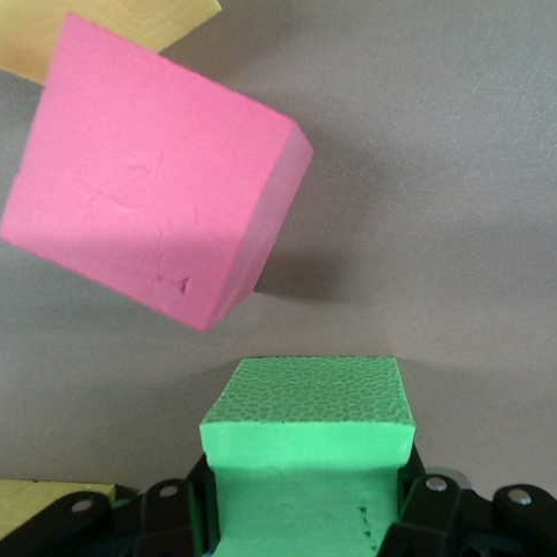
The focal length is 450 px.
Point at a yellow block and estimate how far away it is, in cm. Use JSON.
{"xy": [12, 31], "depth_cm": 11.3}
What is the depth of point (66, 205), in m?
0.11
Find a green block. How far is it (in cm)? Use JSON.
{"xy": [309, 435], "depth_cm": 11.8}
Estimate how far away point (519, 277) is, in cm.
17.2
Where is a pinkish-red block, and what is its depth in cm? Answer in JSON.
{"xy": [159, 179], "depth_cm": 10.9}
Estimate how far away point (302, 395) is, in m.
0.14
